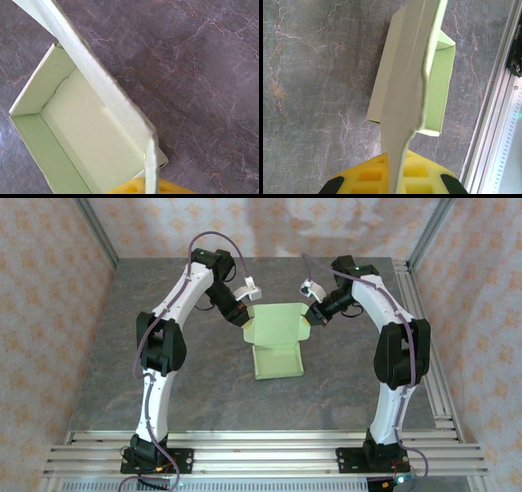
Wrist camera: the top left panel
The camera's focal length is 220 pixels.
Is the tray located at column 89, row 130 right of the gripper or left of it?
left
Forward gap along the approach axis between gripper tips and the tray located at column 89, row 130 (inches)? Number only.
5.5
